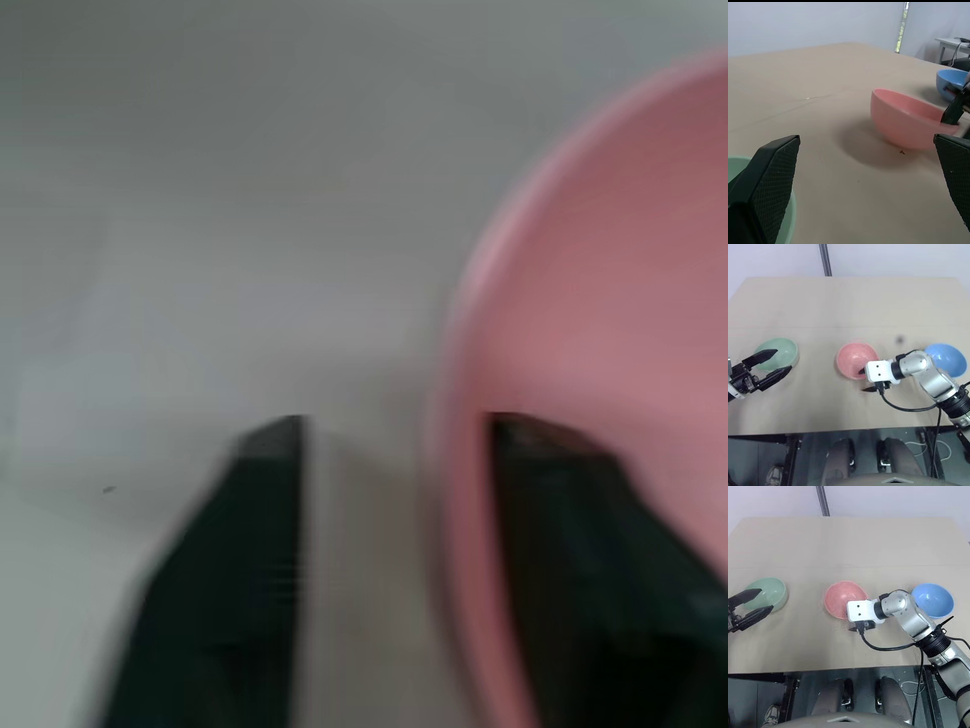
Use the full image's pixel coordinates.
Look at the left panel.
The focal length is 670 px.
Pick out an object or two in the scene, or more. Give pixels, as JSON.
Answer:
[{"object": "glossy pink wall", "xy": [685, 350]}]

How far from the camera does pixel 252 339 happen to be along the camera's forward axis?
119mm

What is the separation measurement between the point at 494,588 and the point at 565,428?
2.3cm

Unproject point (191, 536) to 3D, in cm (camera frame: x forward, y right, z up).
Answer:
(7.0, -1.8, -1.8)

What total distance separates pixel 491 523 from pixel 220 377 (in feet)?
0.178

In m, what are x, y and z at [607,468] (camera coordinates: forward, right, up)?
(0.077, 0.028, -0.012)

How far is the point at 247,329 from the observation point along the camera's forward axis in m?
0.119

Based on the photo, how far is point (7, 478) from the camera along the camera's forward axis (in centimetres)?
10.6

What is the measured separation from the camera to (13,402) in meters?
0.109

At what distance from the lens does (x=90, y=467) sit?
0.359ft

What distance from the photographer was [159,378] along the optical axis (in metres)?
0.116

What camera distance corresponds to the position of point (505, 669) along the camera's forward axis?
8.2cm

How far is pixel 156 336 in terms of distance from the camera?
118 millimetres
